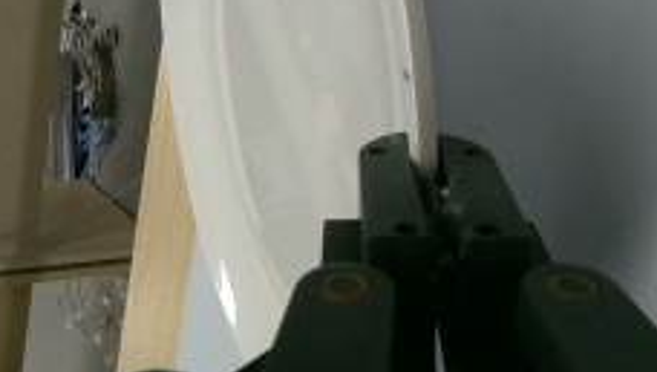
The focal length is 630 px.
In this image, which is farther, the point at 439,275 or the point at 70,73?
the point at 70,73

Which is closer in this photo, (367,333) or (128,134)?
(367,333)

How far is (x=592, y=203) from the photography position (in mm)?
142

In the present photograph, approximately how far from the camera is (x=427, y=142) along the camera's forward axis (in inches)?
4.07

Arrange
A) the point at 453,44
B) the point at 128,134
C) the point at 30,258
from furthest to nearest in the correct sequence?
1. the point at 128,134
2. the point at 30,258
3. the point at 453,44

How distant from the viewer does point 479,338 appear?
0.258 feet

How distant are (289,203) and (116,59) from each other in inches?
69.60

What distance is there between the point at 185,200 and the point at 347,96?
167mm

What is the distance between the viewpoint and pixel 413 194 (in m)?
0.091

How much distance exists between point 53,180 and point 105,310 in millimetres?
356

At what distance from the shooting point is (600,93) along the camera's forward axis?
5.48 inches

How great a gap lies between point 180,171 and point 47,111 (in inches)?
44.58

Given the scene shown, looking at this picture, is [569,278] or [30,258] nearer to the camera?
[569,278]

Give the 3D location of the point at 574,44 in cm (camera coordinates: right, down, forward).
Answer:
(5.9, -3.4, 14.3)

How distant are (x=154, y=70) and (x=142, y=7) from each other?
197 mm

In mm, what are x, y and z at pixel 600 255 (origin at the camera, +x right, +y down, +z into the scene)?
(63, 16, 141)

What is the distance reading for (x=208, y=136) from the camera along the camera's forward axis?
24.7 cm

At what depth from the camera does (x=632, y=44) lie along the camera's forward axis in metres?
0.133

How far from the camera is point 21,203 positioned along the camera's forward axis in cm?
133.6

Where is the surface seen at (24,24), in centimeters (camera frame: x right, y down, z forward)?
(-60.1, -32.2, 125.9)

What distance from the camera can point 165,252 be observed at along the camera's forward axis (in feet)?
1.145

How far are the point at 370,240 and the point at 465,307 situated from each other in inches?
0.57

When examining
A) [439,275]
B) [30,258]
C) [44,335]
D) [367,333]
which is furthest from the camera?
[44,335]
